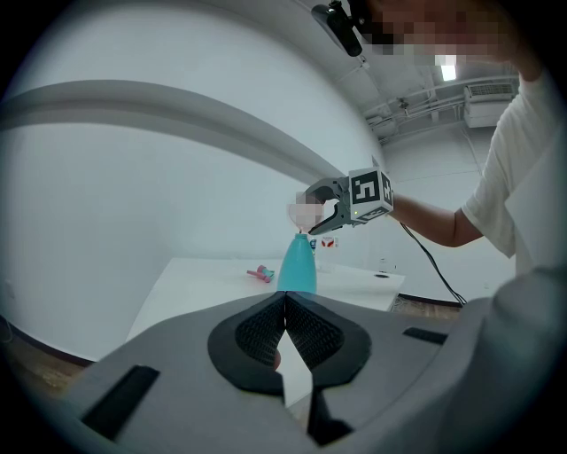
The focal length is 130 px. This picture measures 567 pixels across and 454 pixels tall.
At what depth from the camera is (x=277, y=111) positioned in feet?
2.20

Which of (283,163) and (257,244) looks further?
(283,163)

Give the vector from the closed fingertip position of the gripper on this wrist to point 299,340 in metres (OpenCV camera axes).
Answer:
(0.004, 0.036, -0.023)

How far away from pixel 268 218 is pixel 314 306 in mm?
740

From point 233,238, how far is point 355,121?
2072mm

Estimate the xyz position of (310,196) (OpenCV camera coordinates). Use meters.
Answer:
(0.065, -0.074, 0.320)

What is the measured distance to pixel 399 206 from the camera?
0.841 feet

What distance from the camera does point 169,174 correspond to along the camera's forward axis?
49.3 centimetres

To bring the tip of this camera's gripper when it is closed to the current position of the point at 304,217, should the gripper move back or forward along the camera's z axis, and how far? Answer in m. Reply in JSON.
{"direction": "forward", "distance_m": 0.201}

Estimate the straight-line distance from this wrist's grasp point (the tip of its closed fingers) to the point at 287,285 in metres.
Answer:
0.14

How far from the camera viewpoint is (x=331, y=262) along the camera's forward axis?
0.53 metres

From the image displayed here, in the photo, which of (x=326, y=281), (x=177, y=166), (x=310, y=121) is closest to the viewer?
(x=326, y=281)

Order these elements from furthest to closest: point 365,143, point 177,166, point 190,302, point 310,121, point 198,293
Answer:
1. point 365,143
2. point 310,121
3. point 177,166
4. point 198,293
5. point 190,302

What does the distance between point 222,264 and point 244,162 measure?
570 mm

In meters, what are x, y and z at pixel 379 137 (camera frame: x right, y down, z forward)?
(1.897, -1.762, 2.037)

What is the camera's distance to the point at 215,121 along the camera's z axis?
58.8 cm

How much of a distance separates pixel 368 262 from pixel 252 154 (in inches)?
76.03

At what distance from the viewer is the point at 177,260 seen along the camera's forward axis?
44.0 cm

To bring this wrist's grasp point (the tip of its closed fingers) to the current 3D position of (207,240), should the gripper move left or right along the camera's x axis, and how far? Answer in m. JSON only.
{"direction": "left", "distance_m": 0.380}

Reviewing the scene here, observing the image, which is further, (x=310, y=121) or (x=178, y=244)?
(x=310, y=121)

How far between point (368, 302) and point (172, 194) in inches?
32.13

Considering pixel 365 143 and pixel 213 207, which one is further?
pixel 365 143

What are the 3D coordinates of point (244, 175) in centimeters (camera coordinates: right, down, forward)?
(-22.8, -29.3, 72.0)

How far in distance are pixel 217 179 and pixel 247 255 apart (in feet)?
1.44

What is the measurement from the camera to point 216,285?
29.4cm

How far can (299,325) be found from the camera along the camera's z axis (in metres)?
0.09

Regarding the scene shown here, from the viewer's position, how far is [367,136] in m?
1.62
